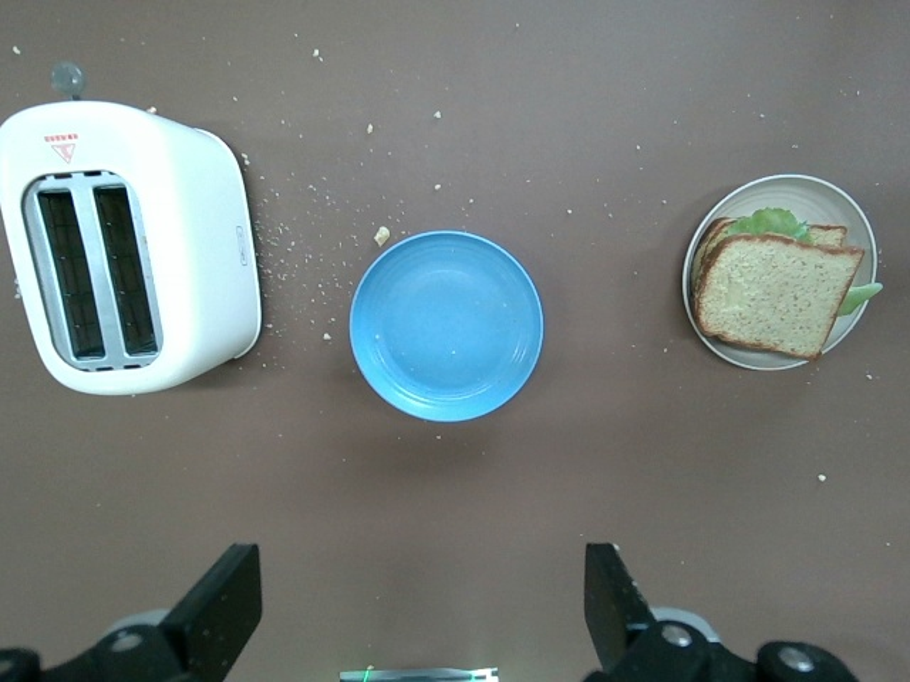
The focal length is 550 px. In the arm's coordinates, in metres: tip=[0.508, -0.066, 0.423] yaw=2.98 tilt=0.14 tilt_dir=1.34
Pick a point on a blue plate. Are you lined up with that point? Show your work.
Blue plate: pixel (447, 316)
Spot straight below the gripper: (453, 313)
Gap right in the image ≈ -0.007 m
Gap up in the image ≈ -0.003 m
Image right, in the arm's axes = (cos(yaw), sin(yaw)) = (cos(2.98), sin(2.98)) = (-0.987, 0.161)
Image up, in the arm's axes = (-sin(yaw), cos(yaw)) = (-0.161, -0.987)
Move = gap right × image right + gap up × image up = -0.007 × (-0.987, 0.161) + (-0.003) × (-0.161, -0.987) = (0.007, 0.002) m
New position = tip + move = (0.508, -0.066) + (0.007, 0.002) = (0.515, -0.064) m
Distance to move = √(0.007² + 0.002²) = 0.007 m
Lined up (within 0.02 m)? 0.007 < 0.02, so yes
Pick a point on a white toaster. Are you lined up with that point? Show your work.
White toaster: pixel (124, 199)
Spot straight below the gripper: (453, 313)
Gap right in the image ≈ -0.254 m
Gap up in the image ≈ 0.119 m
Image right, in the arm's axes = (cos(yaw), sin(yaw)) = (cos(2.98), sin(2.98)) = (-0.987, 0.161)
Image up, in the arm's axes = (-sin(yaw), cos(yaw)) = (-0.161, -0.987)
Move = gap right × image right + gap up × image up = -0.254 × (-0.987, 0.161) + 0.119 × (-0.161, -0.987) = (0.232, -0.158) m
New position = tip + move = (0.508, -0.066) + (0.232, -0.158) = (0.740, -0.224) m
Distance to move = √(0.232² + (-0.158)²) = 0.281 m
Lined up (within 0.02 m)? 0.281 ≥ 0.02, so no
